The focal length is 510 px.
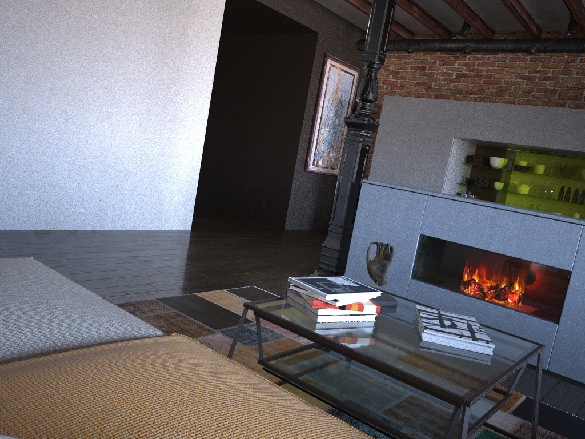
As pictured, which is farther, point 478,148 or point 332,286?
point 478,148

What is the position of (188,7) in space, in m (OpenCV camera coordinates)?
(-0.95, -1.95, 4.60)

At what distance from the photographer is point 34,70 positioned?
3.71 m

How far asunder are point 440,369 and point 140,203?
3.78 metres

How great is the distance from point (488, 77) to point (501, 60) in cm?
22

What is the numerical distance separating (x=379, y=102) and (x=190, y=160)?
9.84ft

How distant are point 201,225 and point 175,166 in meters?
0.93

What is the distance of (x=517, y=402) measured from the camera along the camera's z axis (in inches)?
89.2

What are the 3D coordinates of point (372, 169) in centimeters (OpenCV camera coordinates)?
(96, -64, 605)

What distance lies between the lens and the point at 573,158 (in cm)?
502

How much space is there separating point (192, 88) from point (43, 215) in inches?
70.5

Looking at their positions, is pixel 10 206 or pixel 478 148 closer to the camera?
pixel 10 206

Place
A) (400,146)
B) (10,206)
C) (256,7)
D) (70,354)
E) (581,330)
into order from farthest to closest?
1. (400,146)
2. (256,7)
3. (10,206)
4. (581,330)
5. (70,354)

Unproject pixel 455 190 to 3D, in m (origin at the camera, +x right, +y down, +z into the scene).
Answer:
(1.86, -0.37, 5.79)

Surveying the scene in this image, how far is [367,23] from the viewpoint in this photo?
6410 mm

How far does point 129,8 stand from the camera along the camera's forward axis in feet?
13.7

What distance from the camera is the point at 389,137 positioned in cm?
591

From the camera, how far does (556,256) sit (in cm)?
272

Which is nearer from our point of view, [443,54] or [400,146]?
[400,146]

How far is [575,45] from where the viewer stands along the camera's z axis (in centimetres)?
510

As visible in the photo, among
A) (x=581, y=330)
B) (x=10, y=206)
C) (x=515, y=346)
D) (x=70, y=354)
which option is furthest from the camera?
(x=10, y=206)

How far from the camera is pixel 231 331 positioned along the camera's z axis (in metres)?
2.50

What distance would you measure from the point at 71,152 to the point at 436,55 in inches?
176
